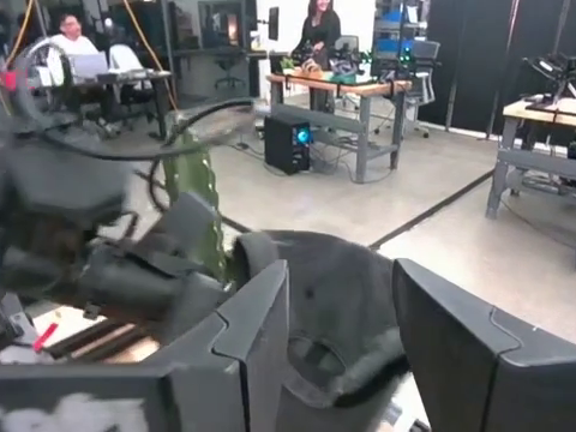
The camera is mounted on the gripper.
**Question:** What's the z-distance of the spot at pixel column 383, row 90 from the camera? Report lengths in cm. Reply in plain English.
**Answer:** The spot at pixel column 383, row 90 is at a depth of 331.2 centimetres.

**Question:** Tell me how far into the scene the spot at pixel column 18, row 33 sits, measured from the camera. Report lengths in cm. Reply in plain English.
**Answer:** The z-distance from the camera to the spot at pixel column 18, row 33 is 387.7 centimetres.

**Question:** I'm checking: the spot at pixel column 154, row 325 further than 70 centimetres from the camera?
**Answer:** no

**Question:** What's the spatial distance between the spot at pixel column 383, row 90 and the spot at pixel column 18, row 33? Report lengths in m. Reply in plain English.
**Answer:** The vector from the spot at pixel column 383, row 90 to the spot at pixel column 18, row 33 has a length of 3.542 metres.

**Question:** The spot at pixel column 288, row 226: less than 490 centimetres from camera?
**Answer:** yes

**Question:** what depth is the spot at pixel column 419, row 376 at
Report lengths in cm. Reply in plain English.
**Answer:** From the viewpoint of this photo, the spot at pixel column 419, row 376 is 8.9 centimetres away.

